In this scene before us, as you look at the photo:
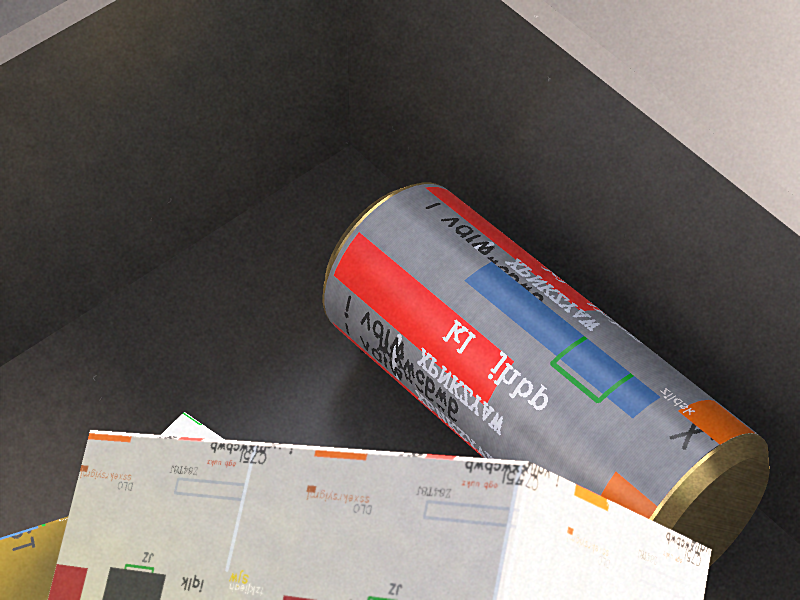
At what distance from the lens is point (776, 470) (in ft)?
1.736

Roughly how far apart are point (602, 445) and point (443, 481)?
0.135 meters

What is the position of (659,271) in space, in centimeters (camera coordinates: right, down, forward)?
(7.2, -0.8, 52.1)

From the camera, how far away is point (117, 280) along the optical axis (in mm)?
592

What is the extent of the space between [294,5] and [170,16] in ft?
0.162

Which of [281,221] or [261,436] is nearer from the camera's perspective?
[261,436]

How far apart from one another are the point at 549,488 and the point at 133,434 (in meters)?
0.105

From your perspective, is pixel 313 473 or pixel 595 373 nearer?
pixel 313 473

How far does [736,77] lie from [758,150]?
0.034 metres

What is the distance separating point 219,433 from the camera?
565mm

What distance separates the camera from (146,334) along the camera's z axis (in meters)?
0.587

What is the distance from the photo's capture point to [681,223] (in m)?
0.499

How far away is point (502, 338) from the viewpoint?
509 mm

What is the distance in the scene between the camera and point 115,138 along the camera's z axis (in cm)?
54.7

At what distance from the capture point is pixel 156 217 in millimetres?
585

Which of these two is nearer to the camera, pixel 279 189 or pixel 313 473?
pixel 313 473

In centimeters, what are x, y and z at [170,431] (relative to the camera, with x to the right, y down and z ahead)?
(-6.5, 3.7, 52.8)
